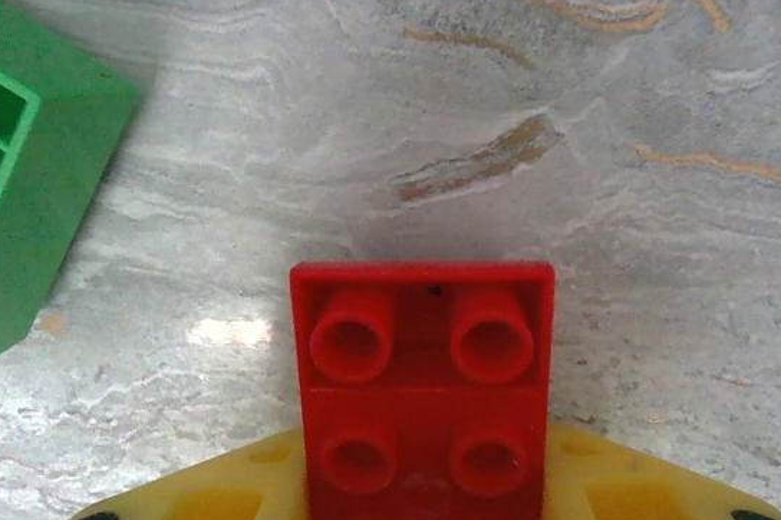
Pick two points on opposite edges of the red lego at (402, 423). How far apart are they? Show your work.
Actual size ~ 3.1 cm
Edge pixels: (303, 423), (544, 423)
Size in the image = 544 - 303 = 241 px
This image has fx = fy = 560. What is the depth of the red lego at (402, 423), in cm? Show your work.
Distance = focal length * actual size / size in the image = 560 * 3.1 / 241 = 7.2 cm
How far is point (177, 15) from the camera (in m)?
0.078
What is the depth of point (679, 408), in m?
0.090
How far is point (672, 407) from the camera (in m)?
0.090
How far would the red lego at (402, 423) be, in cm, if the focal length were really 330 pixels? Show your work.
Distance = focal length * actual size / size in the image = 330 * 3.1 / 241 = 4.2 cm
